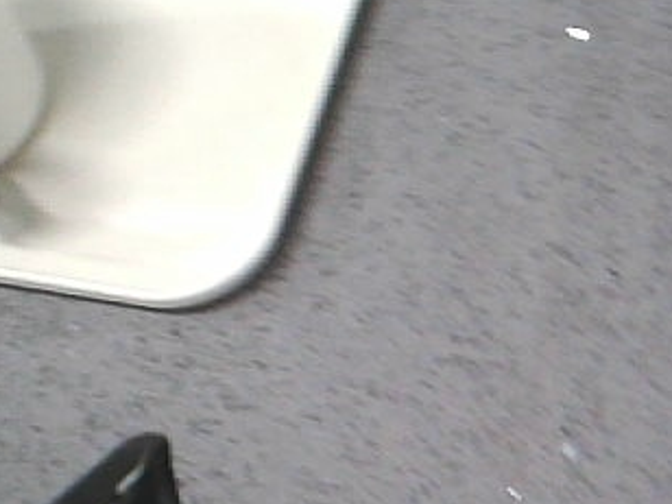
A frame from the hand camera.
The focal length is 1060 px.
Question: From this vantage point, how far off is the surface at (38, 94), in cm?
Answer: 42.0 cm

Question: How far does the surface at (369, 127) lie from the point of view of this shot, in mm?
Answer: 391 mm

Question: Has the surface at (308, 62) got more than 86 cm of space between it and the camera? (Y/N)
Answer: N

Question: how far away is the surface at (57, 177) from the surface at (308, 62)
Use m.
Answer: 0.100 m

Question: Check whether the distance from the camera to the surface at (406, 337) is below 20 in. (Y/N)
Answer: Y

